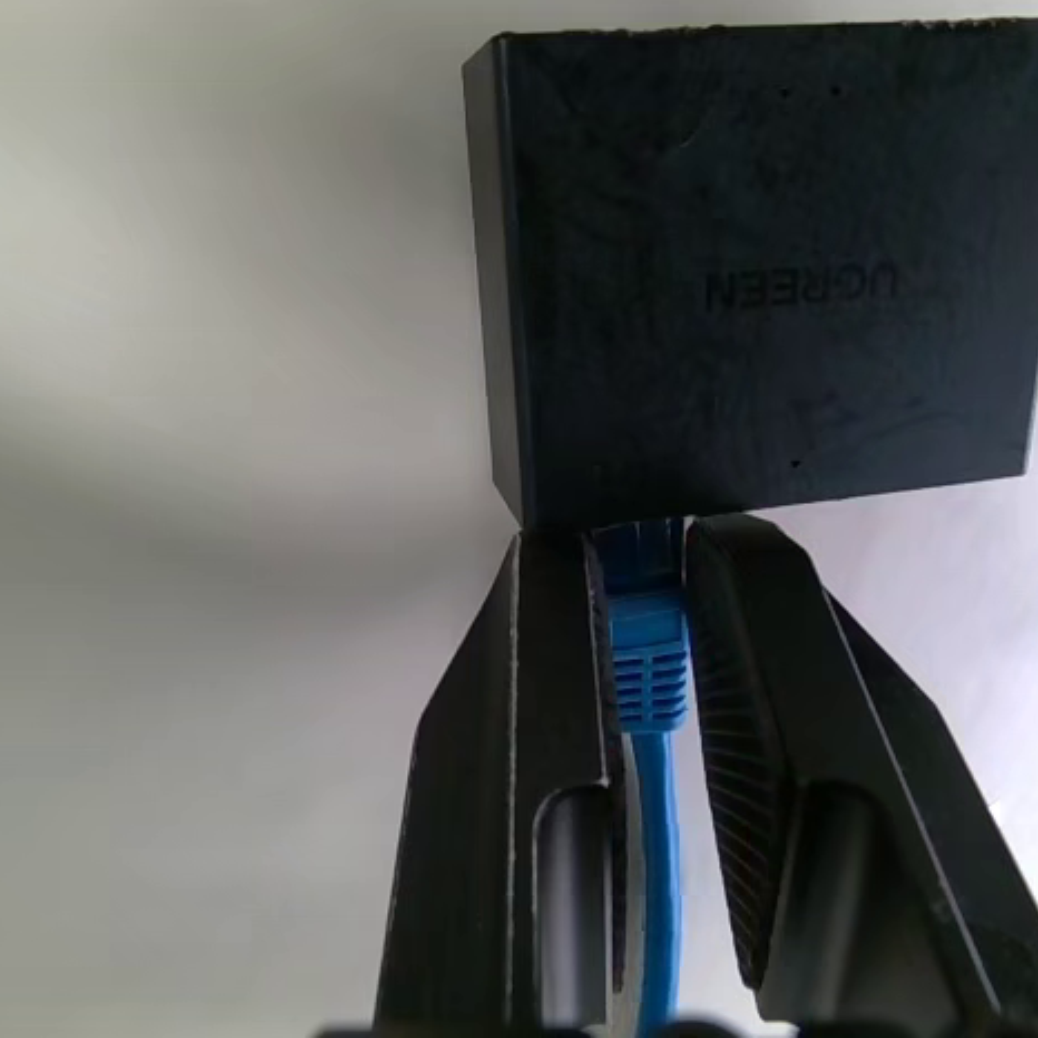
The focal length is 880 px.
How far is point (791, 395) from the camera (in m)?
0.08
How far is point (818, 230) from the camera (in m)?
0.07
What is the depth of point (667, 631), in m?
0.09
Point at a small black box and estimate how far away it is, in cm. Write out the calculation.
Location: (767, 246)
Opposite edges: (775, 27), (790, 501)
Apparent span = sqrt((790 - 775)**2 + (501 - 27)**2) = 474 px
Actual span ~ 4.1 cm
Distance = focal length * actual span / apparent span = 880 * 4.1 / 474 = 7.6 cm
